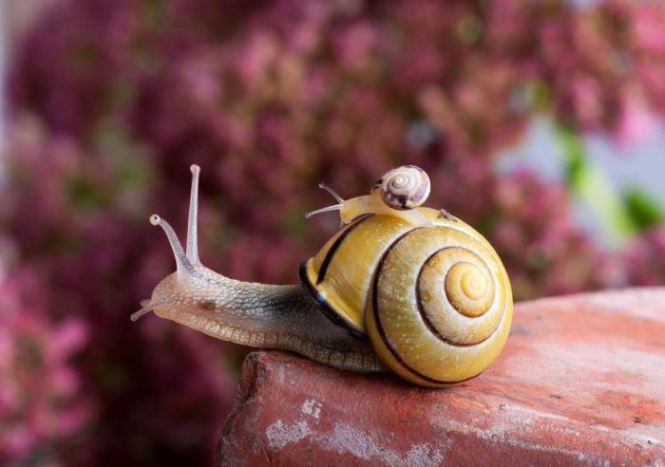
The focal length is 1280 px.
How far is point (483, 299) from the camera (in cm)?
13.2
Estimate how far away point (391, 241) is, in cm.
13.4
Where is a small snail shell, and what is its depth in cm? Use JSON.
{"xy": [404, 187], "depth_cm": 13.1}
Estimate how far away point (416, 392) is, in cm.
13.5
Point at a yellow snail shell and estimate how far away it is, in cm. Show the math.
Position in the image: (416, 293)
Edge pixels: (321, 250), (505, 337)
Apparent size = sqrt((505 - 321)**2 + (337 - 250)**2) = 204 px
Physical size ~ 2.1 cm
Distance from the camera = focal length * physical size / apparent size = 1280 * 2.1 / 204 = 13.2 cm
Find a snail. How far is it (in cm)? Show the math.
Position in the image: (362, 290)
Edge pixels: (154, 290), (510, 290)
Apparent size = 510 - 154 = 356 px
Physical size ~ 3.7 cm
Distance from the camera = focal length * physical size / apparent size = 1280 * 3.7 / 356 = 13.3 cm
